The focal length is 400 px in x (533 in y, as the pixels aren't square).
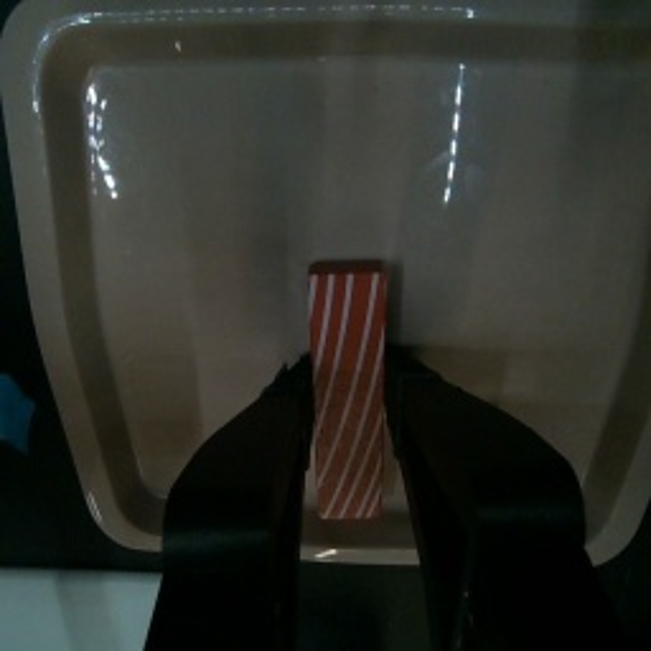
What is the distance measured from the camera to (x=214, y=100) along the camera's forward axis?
11.1 cm

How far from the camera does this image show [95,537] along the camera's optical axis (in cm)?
16.2

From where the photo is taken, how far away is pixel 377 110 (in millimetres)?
111

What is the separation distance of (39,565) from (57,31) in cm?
15.9

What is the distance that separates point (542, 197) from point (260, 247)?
0.278 ft

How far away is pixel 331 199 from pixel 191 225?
4.3 cm

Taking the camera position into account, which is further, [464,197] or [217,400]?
[217,400]

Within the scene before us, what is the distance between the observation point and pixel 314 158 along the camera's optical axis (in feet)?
0.377

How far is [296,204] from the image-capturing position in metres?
0.119

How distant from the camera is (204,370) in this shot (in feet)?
0.449

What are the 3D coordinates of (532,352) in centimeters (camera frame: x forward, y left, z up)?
(13.2, -6.8, -0.7)

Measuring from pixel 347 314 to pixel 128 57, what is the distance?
81 millimetres

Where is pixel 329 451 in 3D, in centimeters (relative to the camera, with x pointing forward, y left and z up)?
(13.6, -0.1, -3.3)

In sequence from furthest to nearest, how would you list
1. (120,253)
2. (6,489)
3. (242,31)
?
(6,489) → (120,253) → (242,31)

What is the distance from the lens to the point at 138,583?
0.549 ft

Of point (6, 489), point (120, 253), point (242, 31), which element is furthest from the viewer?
point (6, 489)

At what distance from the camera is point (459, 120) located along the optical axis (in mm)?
111

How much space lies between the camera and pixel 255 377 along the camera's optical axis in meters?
0.137

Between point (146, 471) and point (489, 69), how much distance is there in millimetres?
153

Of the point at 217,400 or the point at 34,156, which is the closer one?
the point at 34,156

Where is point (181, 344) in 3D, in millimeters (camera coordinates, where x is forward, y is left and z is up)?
(134, 49, -5)

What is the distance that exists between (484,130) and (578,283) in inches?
1.90
